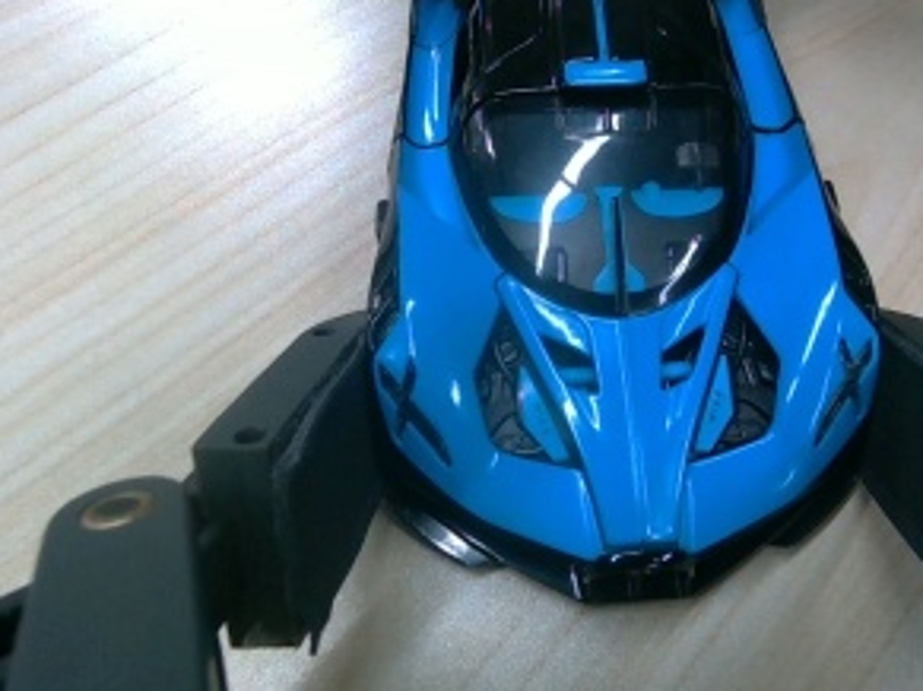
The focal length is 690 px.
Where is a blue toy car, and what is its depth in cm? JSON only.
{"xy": [623, 302], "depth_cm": 8.2}
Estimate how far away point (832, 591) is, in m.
0.10
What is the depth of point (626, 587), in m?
0.07
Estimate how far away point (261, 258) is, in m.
0.12
